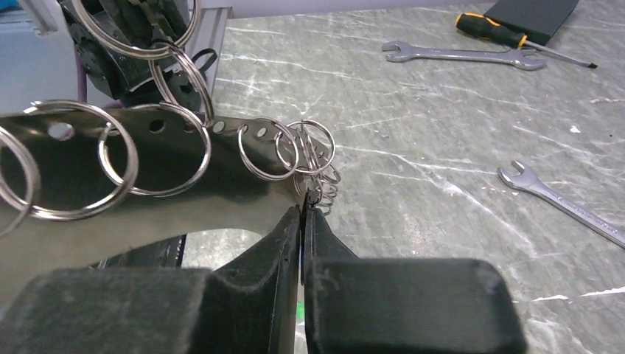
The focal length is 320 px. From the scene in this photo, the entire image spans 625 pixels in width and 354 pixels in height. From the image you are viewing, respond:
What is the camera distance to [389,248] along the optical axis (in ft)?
0.932

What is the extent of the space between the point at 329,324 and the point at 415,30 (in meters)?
0.564

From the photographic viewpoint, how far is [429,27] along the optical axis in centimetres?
51.8

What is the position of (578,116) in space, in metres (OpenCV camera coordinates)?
(0.314, -0.071, 0.382)

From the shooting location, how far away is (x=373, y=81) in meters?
0.432

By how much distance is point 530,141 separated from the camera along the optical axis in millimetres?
359

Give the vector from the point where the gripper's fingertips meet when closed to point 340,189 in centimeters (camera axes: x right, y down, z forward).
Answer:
(2.9, -0.4, 17.5)

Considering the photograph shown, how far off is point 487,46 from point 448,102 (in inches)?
6.21

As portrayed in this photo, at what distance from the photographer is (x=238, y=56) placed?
0.480 m

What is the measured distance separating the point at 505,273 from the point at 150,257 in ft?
1.007

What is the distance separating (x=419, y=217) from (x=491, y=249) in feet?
0.219

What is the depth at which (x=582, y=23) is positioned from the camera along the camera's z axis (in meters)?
0.517

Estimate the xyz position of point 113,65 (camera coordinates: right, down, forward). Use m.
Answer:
(-0.175, -0.094, 0.271)

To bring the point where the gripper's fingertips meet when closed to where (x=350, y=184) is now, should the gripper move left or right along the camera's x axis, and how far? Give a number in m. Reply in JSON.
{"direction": "right", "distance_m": 0.039}

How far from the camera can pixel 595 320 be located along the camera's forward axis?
0.244 m

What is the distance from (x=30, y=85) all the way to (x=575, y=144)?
2.299 ft

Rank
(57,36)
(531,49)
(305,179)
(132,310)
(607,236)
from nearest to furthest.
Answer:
(132,310) → (305,179) → (607,236) → (531,49) → (57,36)

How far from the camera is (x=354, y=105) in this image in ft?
1.326

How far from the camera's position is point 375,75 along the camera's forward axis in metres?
0.442

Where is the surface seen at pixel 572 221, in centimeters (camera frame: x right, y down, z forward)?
(23.8, 4.3, 29.6)

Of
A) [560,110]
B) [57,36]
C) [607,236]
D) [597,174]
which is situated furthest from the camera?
[57,36]

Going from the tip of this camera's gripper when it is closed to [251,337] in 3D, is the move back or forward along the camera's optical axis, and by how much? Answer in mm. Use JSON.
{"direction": "back", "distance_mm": 99}

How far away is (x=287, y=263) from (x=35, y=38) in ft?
2.222

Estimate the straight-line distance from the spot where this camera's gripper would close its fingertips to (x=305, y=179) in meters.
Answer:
0.018

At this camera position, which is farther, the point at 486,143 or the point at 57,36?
the point at 57,36

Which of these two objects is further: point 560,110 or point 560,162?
point 560,110

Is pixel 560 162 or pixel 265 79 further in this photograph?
pixel 265 79
